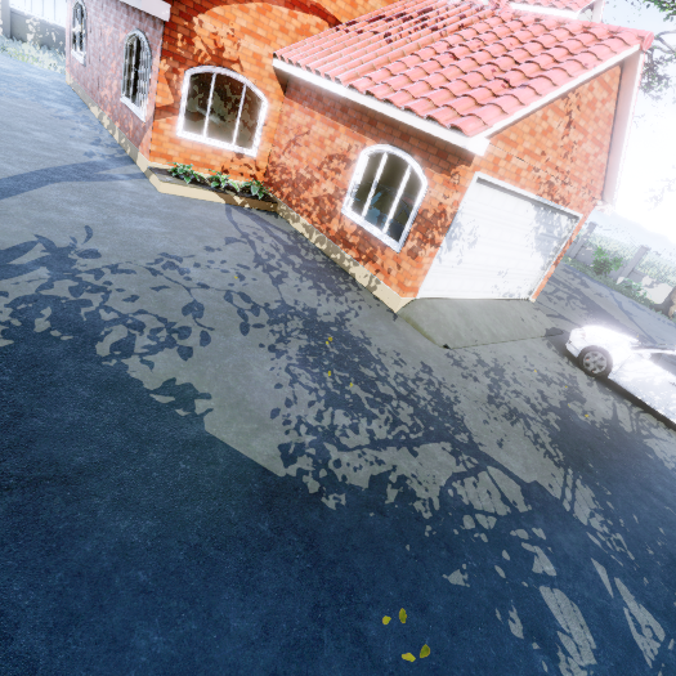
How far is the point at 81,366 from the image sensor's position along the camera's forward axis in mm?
4255

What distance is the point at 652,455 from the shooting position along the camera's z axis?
671 centimetres

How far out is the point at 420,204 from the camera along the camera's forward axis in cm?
753

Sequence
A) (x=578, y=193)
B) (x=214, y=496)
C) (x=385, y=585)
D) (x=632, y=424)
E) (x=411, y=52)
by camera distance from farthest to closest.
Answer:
(x=578, y=193) > (x=411, y=52) > (x=632, y=424) > (x=214, y=496) > (x=385, y=585)

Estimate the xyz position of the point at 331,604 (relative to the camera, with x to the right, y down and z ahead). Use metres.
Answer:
(-0.04, 1.98, 3.00)

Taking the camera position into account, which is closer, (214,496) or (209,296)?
(214,496)

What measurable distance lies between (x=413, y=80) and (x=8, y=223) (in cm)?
694

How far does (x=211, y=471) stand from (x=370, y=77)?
767 centimetres

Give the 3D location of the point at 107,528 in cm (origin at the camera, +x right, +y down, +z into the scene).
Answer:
(-162, 135, 300)

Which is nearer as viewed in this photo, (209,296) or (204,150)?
(209,296)

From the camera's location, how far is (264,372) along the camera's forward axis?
16.8 ft

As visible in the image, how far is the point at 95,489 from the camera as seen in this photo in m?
3.22

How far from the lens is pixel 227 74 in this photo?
31.7ft

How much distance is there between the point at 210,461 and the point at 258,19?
9879 mm

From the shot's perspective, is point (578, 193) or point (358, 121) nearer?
point (358, 121)

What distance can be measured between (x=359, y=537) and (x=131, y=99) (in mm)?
11535

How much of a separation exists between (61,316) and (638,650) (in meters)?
6.63

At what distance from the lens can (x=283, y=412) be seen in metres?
4.62

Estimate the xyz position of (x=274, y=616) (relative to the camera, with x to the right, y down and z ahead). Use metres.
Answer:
(-0.43, 1.92, 2.83)

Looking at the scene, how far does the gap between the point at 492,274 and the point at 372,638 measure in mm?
8540

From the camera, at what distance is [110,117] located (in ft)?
39.4

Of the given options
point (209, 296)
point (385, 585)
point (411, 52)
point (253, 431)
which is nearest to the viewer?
point (385, 585)

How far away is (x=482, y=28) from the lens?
859 cm
